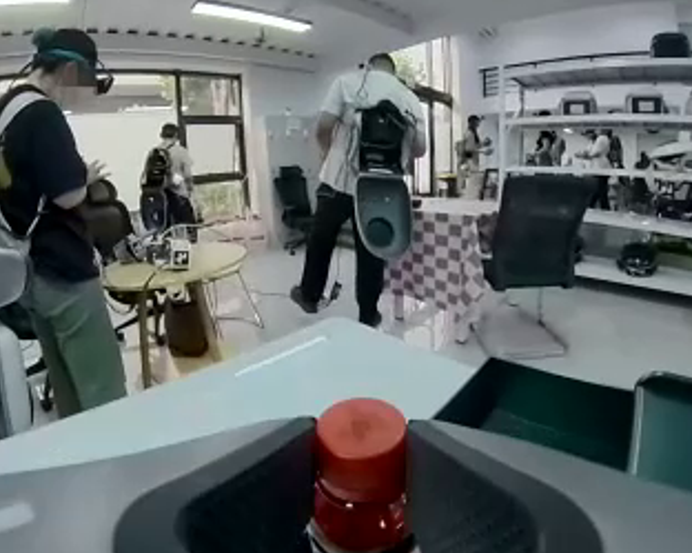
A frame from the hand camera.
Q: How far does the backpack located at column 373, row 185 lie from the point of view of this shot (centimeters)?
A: It's about 172.6 centimeters away.
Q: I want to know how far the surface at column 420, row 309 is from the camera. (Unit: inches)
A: Somewhere near 95.1 inches.
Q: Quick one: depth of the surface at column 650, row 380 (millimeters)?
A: 194 millimeters from the camera.
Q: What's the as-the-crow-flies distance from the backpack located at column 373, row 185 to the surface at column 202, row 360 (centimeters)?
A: That's roughly 118.8 centimeters.
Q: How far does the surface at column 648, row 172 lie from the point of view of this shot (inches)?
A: Its depth is about 73.4 inches.
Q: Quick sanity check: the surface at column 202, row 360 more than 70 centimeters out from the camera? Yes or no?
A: Yes.
